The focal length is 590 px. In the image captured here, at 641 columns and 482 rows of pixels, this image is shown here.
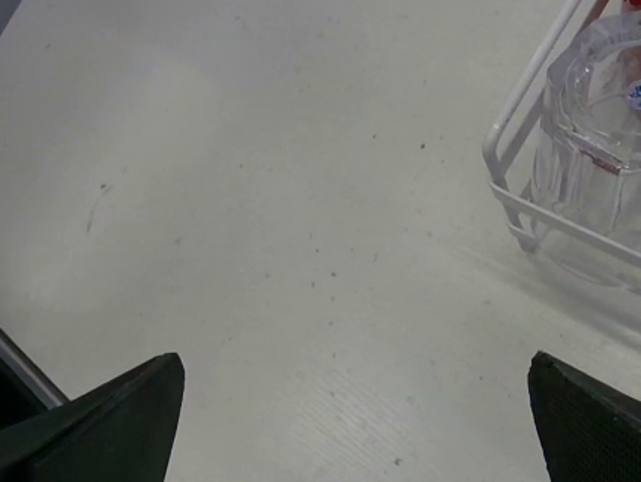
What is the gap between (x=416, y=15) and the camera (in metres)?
0.41

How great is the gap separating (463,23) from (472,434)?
265 millimetres

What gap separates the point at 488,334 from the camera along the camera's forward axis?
0.33m

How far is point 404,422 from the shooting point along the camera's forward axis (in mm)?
336

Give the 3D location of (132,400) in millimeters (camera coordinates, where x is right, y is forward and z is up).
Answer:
(-37, 116, -31)

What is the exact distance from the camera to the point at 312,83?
43.8 centimetres

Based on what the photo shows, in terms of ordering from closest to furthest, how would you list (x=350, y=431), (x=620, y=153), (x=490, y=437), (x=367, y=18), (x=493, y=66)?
1. (x=620, y=153)
2. (x=490, y=437)
3. (x=350, y=431)
4. (x=493, y=66)
5. (x=367, y=18)

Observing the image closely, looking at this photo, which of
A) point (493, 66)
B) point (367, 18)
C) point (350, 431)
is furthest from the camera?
point (367, 18)

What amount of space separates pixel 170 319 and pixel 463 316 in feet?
0.70

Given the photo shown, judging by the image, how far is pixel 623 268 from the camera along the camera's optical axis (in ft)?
1.00

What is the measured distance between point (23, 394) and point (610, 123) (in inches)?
17.88

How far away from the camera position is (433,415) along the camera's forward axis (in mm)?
330

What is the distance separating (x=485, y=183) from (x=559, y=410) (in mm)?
252

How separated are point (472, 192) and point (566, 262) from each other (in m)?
0.07

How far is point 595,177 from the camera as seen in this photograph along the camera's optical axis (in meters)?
0.20

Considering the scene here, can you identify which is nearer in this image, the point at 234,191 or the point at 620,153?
the point at 620,153

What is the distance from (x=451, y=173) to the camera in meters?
0.37

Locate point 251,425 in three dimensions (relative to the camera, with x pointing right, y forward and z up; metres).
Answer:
(-0.045, 0.379, -0.120)

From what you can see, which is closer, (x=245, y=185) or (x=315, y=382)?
(x=315, y=382)

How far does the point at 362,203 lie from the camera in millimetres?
391

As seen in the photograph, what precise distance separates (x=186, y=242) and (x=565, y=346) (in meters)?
0.28

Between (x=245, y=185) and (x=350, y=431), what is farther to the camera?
(x=245, y=185)

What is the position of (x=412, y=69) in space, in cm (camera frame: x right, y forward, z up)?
(6.2, 40.4, 11.5)
